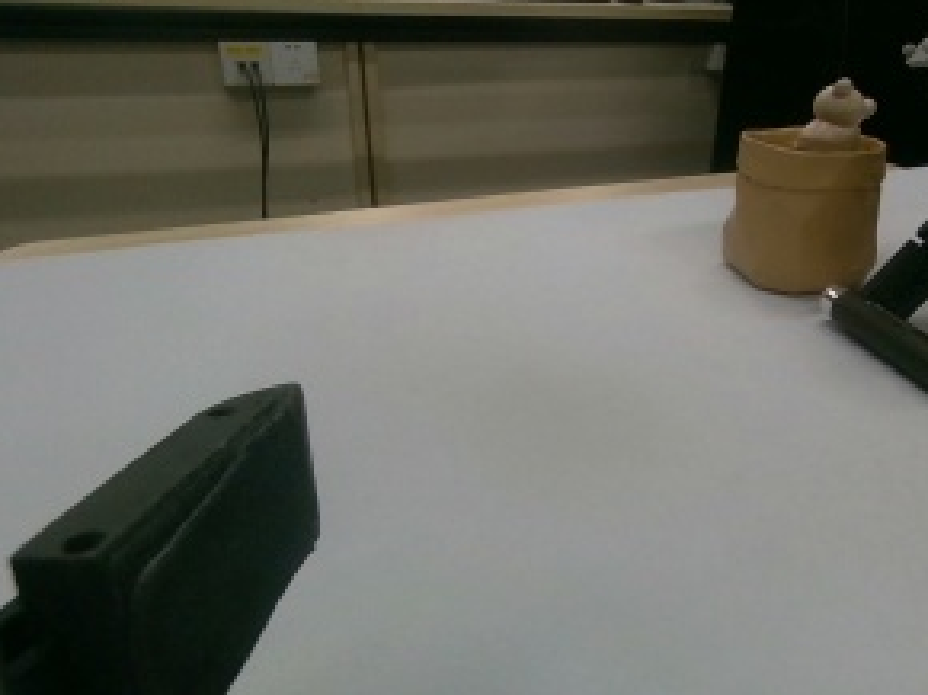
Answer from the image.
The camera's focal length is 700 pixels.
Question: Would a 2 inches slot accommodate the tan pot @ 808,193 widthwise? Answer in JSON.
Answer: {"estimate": false}

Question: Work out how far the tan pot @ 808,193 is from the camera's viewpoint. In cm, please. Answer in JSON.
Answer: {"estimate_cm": 35.1}

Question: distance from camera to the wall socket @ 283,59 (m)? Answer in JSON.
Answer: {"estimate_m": 1.296}

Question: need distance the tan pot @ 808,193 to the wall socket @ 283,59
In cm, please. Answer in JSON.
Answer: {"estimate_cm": 125.1}

